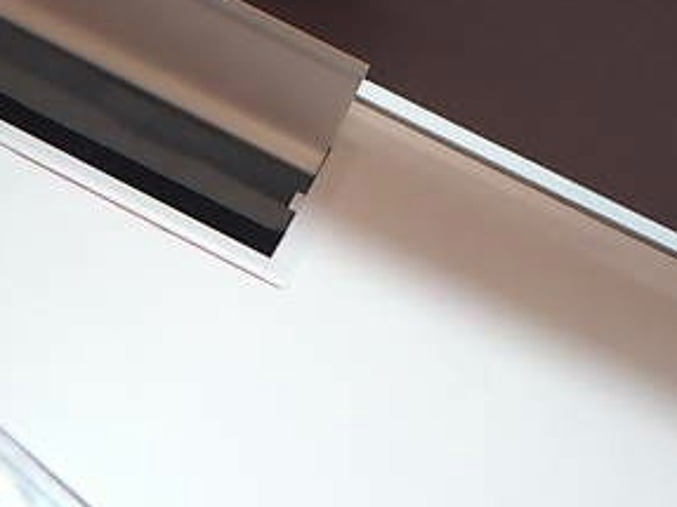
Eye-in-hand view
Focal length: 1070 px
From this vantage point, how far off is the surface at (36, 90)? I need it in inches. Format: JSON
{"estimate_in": 20.8}
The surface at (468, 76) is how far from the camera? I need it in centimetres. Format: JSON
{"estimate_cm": 56.3}
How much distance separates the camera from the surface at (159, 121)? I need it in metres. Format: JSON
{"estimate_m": 0.544}
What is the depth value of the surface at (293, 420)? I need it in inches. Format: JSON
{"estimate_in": 17.9}
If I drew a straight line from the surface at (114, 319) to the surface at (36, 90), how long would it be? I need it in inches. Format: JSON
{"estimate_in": 5.6}
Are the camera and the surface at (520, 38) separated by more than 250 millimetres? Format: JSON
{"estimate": true}
